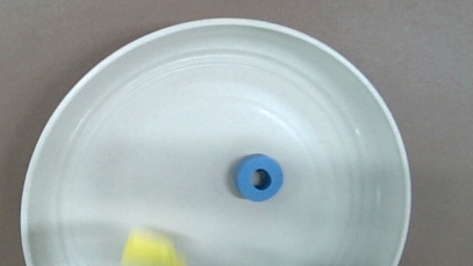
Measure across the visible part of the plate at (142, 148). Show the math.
Actual span ≈ 19.6 cm
Opposite edges: (24, 250), (403, 148)
Span in the image = √((403 − 24)² + (250 − 148)²) = 392 px
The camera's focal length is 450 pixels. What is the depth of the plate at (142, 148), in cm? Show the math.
Distance from the camera = focal length × actual span ÷ span in the image = 450 × 19.6 ÷ 392 = 22.5 cm
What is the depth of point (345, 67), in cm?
21.8
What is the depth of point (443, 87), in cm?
25.4
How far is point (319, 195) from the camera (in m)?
0.250
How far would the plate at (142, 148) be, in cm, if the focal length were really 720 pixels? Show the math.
Distance from the camera = focal length × actual span ÷ span in the image = 720 × 19.6 ÷ 392 = 36.0 cm
